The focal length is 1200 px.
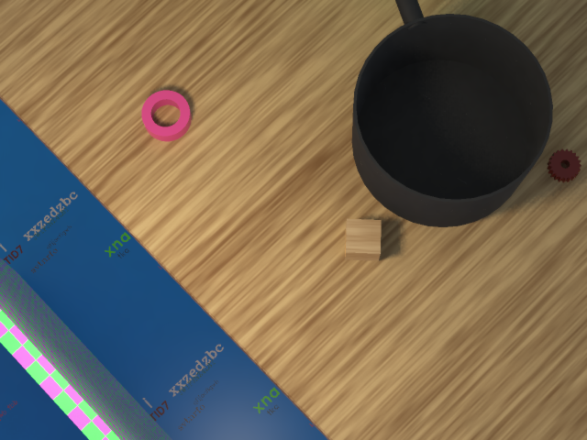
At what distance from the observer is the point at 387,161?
1.30 meters

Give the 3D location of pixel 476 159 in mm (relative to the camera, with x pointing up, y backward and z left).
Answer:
(66, -1304, -199)

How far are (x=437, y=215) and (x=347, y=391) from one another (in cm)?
20.6

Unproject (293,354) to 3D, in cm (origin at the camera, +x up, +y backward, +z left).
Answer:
(-14.1, -125.8, 0.0)

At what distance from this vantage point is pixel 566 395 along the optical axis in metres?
1.25

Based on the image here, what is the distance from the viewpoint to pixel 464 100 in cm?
132.1

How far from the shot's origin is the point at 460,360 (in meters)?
1.25

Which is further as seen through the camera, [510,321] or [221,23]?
[221,23]

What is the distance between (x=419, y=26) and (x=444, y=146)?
0.14m

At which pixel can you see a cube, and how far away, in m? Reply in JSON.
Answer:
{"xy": [362, 239], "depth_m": 1.251}

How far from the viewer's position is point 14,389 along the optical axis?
2125 millimetres

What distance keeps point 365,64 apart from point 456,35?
119 millimetres

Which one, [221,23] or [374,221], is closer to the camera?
[374,221]

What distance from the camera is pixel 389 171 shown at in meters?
1.30

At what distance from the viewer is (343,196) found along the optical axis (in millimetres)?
1300

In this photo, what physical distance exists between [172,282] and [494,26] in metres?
1.08

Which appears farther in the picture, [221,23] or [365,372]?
[221,23]

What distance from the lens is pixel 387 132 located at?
131.3cm
